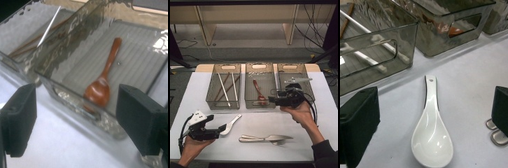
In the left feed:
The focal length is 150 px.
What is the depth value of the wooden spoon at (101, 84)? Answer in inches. 10.2 inches
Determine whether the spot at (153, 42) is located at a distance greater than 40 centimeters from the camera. no
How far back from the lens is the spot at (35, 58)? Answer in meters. 0.256 meters
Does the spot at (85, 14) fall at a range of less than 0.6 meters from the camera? yes
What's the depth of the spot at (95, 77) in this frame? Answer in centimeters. 29.4 centimeters
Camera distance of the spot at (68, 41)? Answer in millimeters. 274 millimeters
